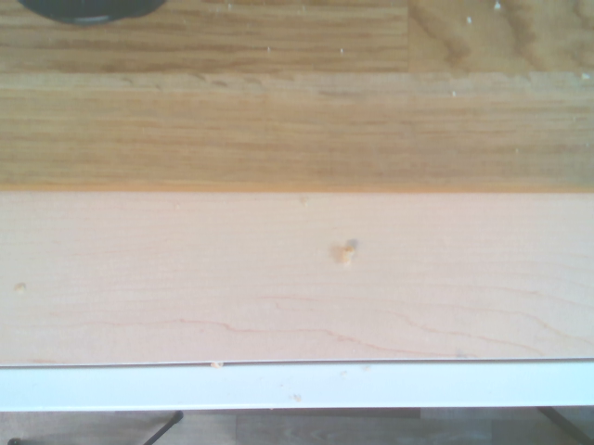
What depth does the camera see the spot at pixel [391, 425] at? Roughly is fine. Around 83 cm
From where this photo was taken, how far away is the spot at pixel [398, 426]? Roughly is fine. Around 83 cm
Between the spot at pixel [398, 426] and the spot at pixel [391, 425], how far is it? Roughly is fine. Around 1 cm
